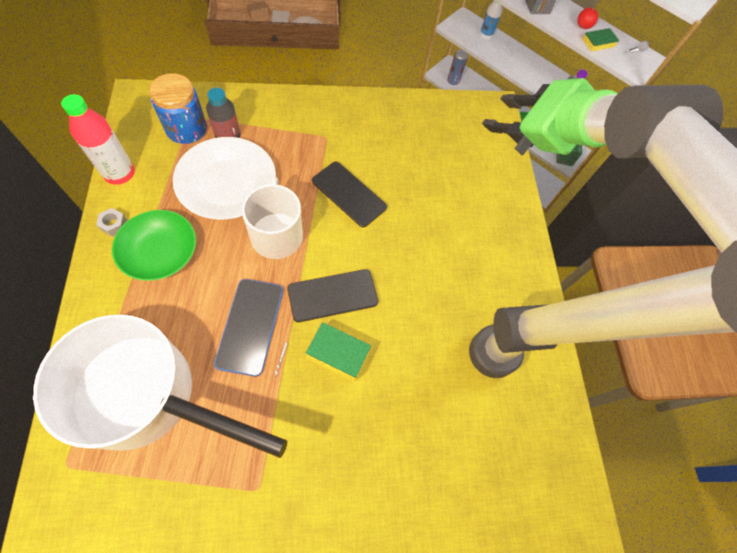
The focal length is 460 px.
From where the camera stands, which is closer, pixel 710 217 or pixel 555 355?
pixel 710 217

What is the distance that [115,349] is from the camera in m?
0.694

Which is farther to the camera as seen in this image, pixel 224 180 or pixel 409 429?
pixel 224 180

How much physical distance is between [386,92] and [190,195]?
18.06 inches

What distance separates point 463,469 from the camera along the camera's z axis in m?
0.672

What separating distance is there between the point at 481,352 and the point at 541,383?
0.387 feet

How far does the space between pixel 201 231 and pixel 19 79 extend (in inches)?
73.74

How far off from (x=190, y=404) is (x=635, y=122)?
1.895ft

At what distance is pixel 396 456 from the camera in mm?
671

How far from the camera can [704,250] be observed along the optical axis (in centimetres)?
136.2

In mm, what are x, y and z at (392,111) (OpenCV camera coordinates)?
(50, -340, 946)

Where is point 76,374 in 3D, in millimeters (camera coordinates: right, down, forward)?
(-422, 142, 660)

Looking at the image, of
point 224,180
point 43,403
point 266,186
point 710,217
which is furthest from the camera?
point 224,180

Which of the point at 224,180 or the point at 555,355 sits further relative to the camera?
the point at 224,180

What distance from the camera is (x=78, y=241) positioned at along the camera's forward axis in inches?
30.25

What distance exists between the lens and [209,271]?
2.506 ft

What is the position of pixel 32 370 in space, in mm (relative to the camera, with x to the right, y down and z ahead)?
(-824, 229, 1122)

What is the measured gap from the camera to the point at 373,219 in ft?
2.708

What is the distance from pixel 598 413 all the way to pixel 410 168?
4.014 ft

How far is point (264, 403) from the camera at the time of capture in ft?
2.246

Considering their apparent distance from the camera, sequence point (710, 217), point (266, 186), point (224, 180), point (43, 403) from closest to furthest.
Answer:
point (710, 217)
point (43, 403)
point (266, 186)
point (224, 180)

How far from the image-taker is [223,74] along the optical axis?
2095mm

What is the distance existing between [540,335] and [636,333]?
15.8cm
